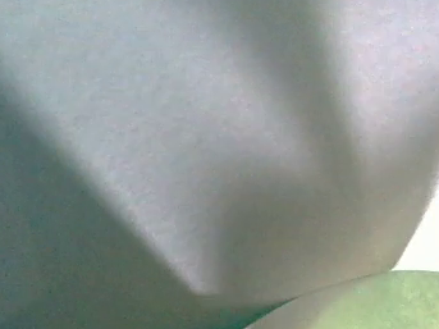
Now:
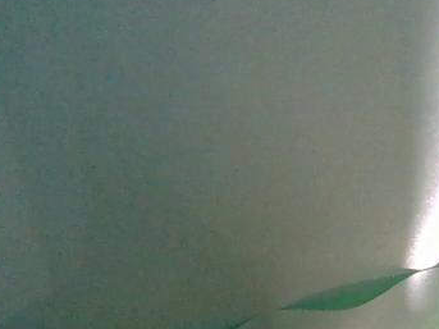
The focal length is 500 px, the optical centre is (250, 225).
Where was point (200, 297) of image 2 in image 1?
[197, 294]
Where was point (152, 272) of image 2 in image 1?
[150, 268]
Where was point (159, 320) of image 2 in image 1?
[157, 318]
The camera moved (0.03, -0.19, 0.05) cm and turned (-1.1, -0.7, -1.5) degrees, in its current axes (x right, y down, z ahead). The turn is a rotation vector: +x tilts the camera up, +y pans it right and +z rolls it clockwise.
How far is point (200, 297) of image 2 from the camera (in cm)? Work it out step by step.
Match in image 1: (197, 294)
Lens distortion: small
Without the rotation = (197, 294) rotated by (1.1, 0.7, 1.5) degrees = (202, 283)
Shift in y = 283 - 297 = -14 px
Pixels from centre = 283 - 225 = 58 px
Depth = (focal length × move down - pixels from centre × move ahead) / shift = (500 × (-0.19) - 58 × 0.05) / (-14) = (-95 - 2.9) / (-14) = -97.9 / (-14) = 7.0 cm
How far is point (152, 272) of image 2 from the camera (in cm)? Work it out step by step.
Match in image 1: (150, 268)
Lens distortion: small
Without the rotation = (150, 268) rotated by (1.1, 0.7, 1.5) degrees = (156, 256)
Shift in y = 256 - 272 = -16 px
Pixels from centre = 256 - 225 = 31 px
Depth = (focal length × move down - pixels from centre × move ahead) / shift = (500 × (-0.19) - 31 × 0.05) / (-16) = (-95 - 1.55) / (-16) = -96.55 / (-16) = 6.0 cm
